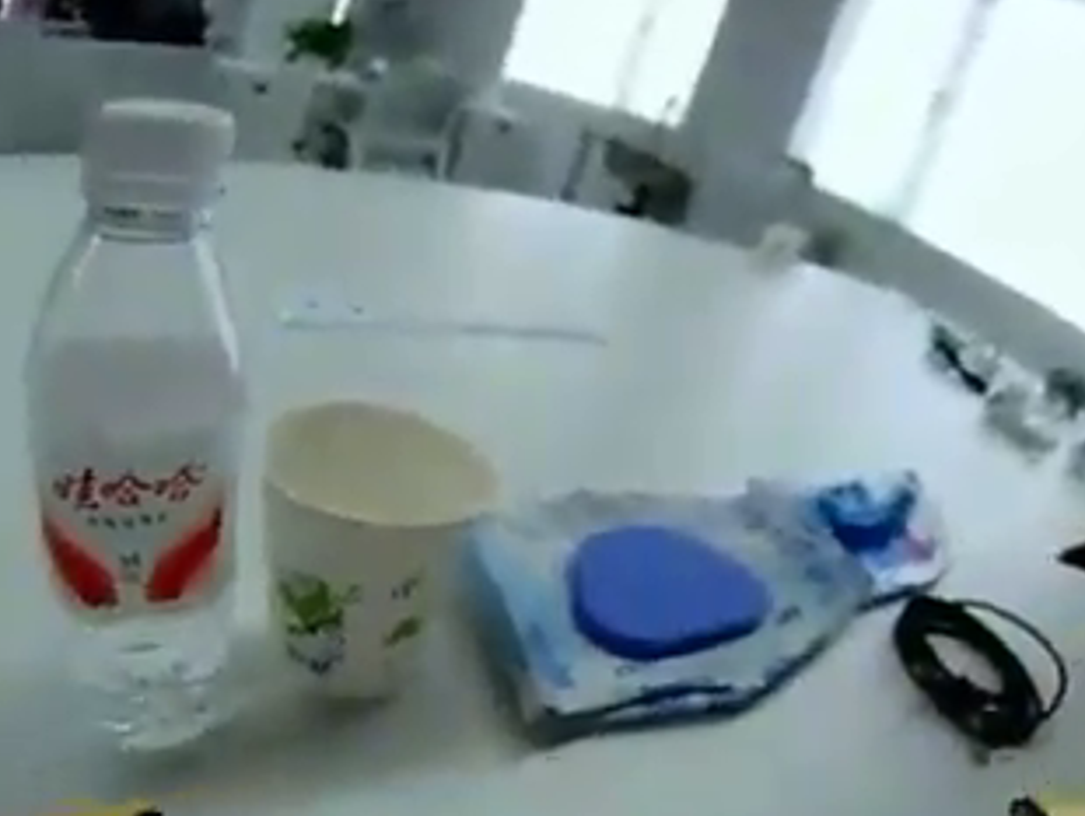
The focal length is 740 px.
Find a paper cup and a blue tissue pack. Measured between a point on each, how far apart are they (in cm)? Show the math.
Paper cup: at (376, 492), depth ~ 24.4 cm
Blue tissue pack: at (624, 607), depth ~ 30.3 cm
Gap across the image ~ 10.0 cm
Depth gap = 30.3 - 24.4 = 5.9 cm
Total distance = sqrt(gap across the image**2 + depth gap**2) = sqrt(10.0**2 + 5.9**2) = 11.6 cm
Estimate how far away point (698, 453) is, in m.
0.49
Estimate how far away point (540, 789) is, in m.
0.23
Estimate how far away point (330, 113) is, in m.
2.83
